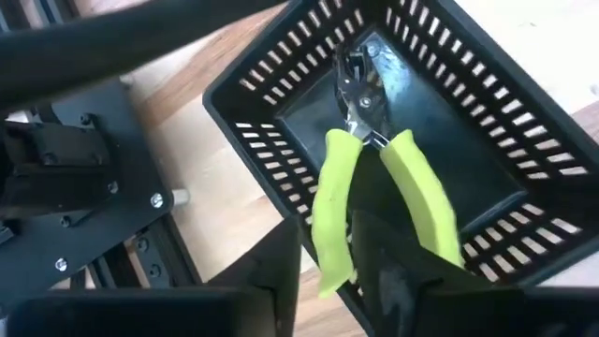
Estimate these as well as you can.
* **shift to point the gripper at the pliers at x=339, y=177:** Right 7 mm, then up 7 mm.
* **TCP to the pliers at x=339, y=177 along tool axis:** 30 mm.
